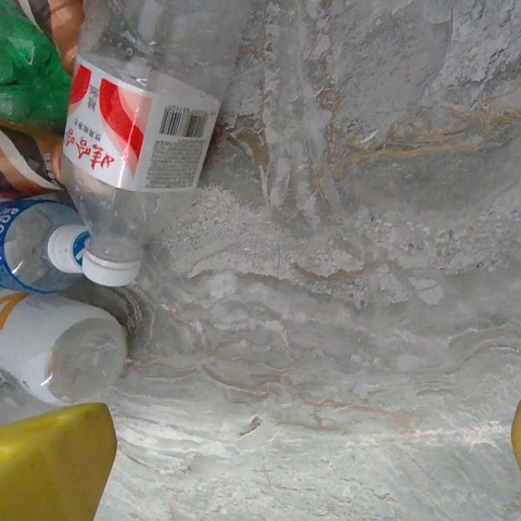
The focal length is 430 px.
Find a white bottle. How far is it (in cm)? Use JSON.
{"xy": [55, 346], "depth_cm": 25.7}
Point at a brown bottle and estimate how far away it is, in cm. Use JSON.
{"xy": [10, 162], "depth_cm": 26.7}
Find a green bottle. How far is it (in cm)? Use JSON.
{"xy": [12, 71], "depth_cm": 24.8}
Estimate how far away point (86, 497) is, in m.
0.08
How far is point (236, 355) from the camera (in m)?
0.26
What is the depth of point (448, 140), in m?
0.18
